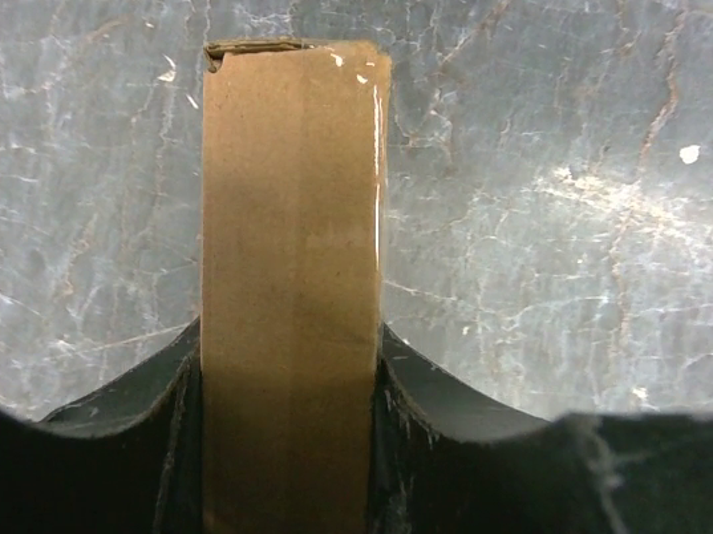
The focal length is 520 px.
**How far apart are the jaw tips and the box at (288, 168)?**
~68 mm

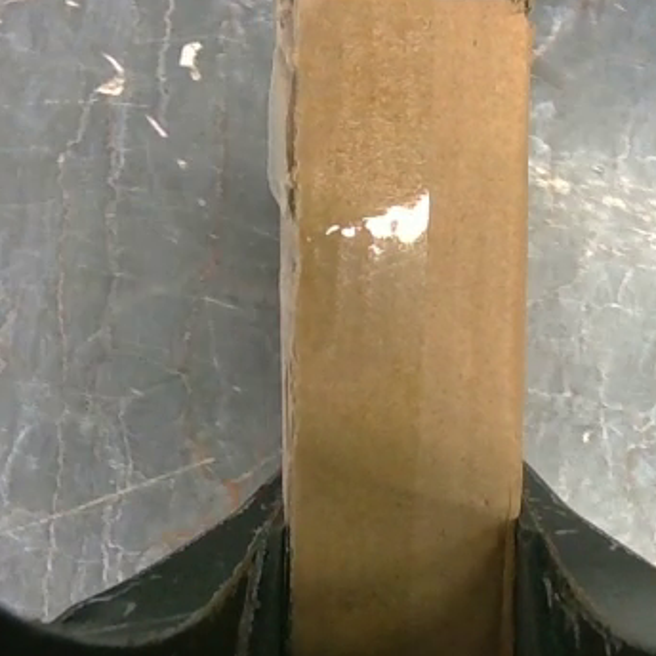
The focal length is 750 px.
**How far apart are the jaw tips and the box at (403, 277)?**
~62 mm

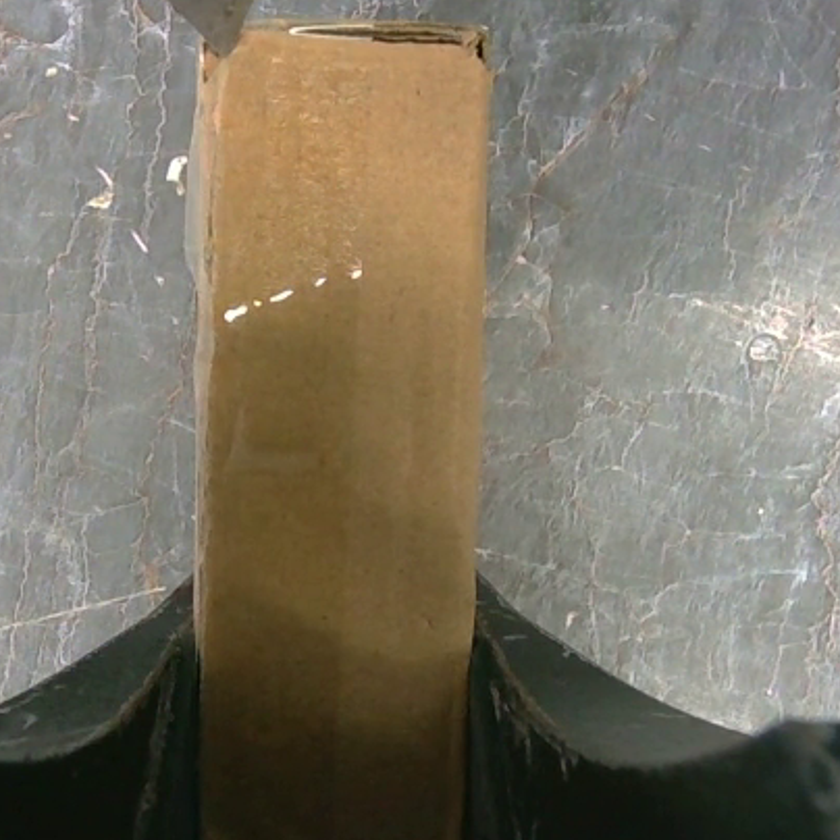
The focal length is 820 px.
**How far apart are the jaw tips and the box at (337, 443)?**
~62 mm

